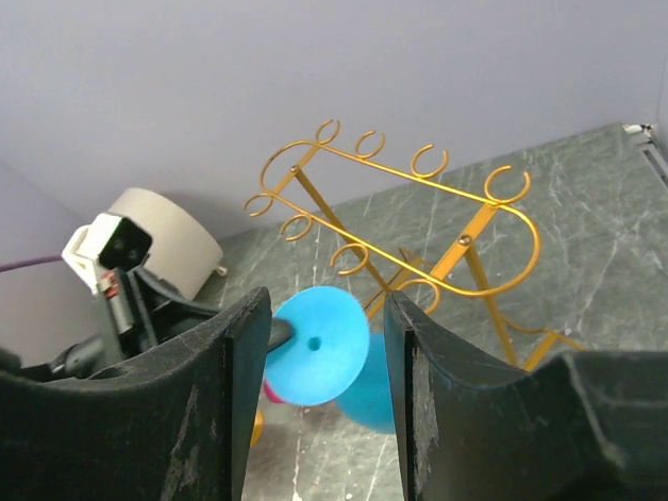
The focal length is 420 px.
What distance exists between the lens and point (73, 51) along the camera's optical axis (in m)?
0.692

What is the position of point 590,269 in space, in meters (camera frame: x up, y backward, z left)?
(-0.028, -0.593, -0.372)

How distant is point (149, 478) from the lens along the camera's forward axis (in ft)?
0.212

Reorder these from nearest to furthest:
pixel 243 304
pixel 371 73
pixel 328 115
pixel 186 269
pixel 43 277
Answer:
pixel 243 304 → pixel 371 73 → pixel 328 115 → pixel 186 269 → pixel 43 277

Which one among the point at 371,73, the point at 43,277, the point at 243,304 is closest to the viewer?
the point at 243,304

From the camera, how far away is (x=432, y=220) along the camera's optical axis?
781mm

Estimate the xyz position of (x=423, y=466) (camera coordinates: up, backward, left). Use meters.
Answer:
(-0.042, -0.082, -0.018)

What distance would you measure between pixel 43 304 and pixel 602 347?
39.56 inches

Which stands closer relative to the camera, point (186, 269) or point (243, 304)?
point (243, 304)

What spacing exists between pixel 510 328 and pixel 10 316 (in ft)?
2.954

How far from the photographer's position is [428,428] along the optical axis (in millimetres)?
76

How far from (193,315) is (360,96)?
0.562 meters

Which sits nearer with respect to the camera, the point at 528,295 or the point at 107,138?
the point at 528,295

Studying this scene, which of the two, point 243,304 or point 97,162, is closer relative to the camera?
point 243,304

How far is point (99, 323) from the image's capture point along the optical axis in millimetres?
265

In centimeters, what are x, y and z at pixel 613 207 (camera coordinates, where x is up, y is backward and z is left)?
(6.6, -63.7, -43.6)

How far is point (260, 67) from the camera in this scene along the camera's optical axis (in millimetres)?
694

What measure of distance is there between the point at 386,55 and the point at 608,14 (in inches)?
12.77

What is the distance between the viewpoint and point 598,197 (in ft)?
2.160

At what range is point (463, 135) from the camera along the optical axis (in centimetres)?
77.7

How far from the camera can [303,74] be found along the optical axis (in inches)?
27.53

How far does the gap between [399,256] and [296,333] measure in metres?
0.516

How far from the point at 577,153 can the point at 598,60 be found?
0.155 metres
